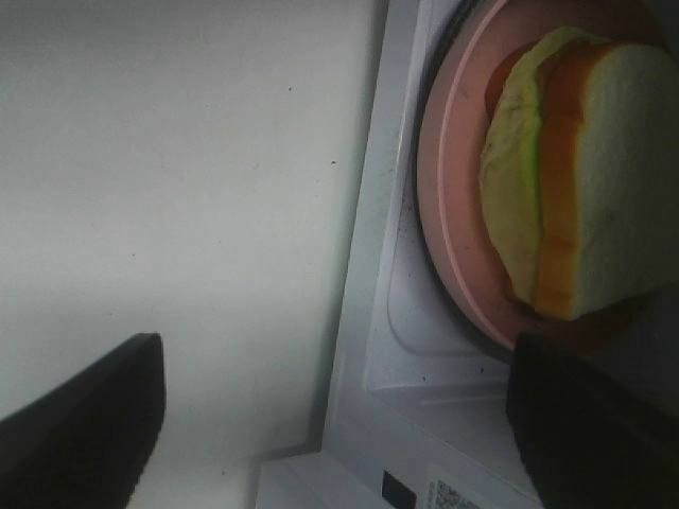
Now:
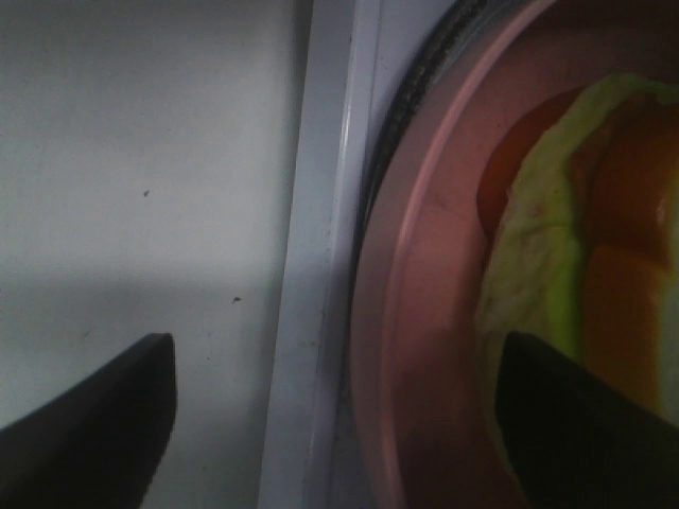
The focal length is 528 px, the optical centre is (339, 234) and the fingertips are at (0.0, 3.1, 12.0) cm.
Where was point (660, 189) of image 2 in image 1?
[582, 82]
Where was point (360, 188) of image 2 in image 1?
[420, 82]
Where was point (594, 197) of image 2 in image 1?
[549, 90]
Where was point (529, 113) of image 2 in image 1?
[517, 49]
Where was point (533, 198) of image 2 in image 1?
[516, 90]
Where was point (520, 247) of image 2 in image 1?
[508, 117]
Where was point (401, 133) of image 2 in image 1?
[445, 53]
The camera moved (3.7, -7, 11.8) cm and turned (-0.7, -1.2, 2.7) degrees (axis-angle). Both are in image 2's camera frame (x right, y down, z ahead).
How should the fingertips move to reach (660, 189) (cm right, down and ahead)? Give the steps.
Match in image 1: (582, 82)
Lens distortion: small
Corrected for the turn = (582, 82) rotated by (0.7, 1.2, -2.7) degrees = (589, 62)
Shift in y = 62 − 189 = -127 px
Pixels from centre = 62 − 234 = -172 px
Depth = (focal length × move down − pixels from centre × move ahead) ÷ shift = (528 × (-7) − (-172) × 11.8) ÷ (-127) = (-3696 − (-2029.6)) ÷ (-127) = -1666.4 ÷ (-127) = 13.1 cm
Right of the camera ≈ 7.8 cm
Down from the camera ≈ -1.1 cm
From the fingertips = (right, down, depth) − fingertips = (7.8, -1.1, 13.1) − (0.0, 3.1, 12.0) = (7.8, -4.2, 1.1) cm
Is that point where the fingertips would close? no
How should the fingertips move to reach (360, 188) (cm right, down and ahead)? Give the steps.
Match in image 1: (420, 82)
Lens distortion: small
Corrected for the turn = (420, 82) rotated by (0.7, 1.2, -2.7) degrees = (424, 71)
Shift in y = 71 − 188 = -117 px
Pixels from centre = 71 − 234 = -163 px
Depth = (focal length × move down − pixels from centre × move ahead) ÷ shift = (528 × (-7) − (-163) × 11.8) ÷ (-117) = (-3696 − (-1923.4)) ÷ (-117) = -1772.6 ÷ (-117) = 15.2 cm
Right of the camera = (x − centre x) × depth ÷ focal length = (360 − 339) × 15.2 ÷ 528 = 0.6 cm
Down from the camera = (y − centre y) × depth ÷ focal length = (188 − 234) × 15.2 ÷ 528 = -1.3 cm
From the fingertips = (right, down, depth) − fingertips = (0.6, -1.3, 15.2) − (0.0, 3.1, 12.0) = (0.6, -4.4, 3.2) cm
Is that point where the fingertips would close? no
